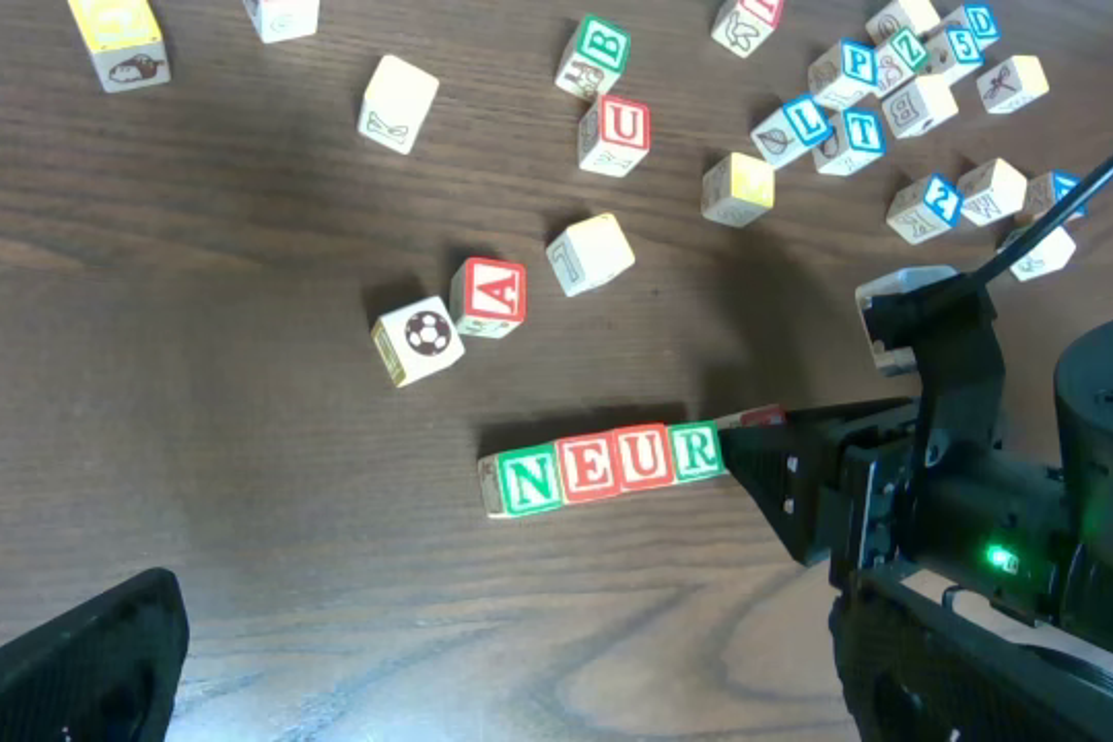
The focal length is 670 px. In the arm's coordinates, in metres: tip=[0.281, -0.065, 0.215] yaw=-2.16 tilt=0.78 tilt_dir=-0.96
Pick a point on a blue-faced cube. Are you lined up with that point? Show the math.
Blue-faced cube: at (854, 147)
Where the gripper would land if it went straight down: (333, 568)
Error right in the image ≈ 0.302 m
Error up in the image ≈ 0.259 m
Image right, in the arm's axes = (cos(yaw), sin(yaw)) = (cos(-2.16), sin(-2.16)) = (-0.556, -0.831)
Image up, in the arm's axes = (-sin(yaw), cos(yaw)) = (0.831, -0.556)
Move = error right · image right + error up · image up = 0.302 · (-0.556, -0.831) + 0.259 · (0.831, -0.556) = (0.047, -0.395) m
Goal = tip + move = (0.281, -0.065) + (0.047, -0.395) = (0.328, -0.460) m
Distance to move = √(0.047² + (-0.395)²) = 0.398 m
Lined up (within 0.02 m)? 0.398 ≥ 0.02, so no
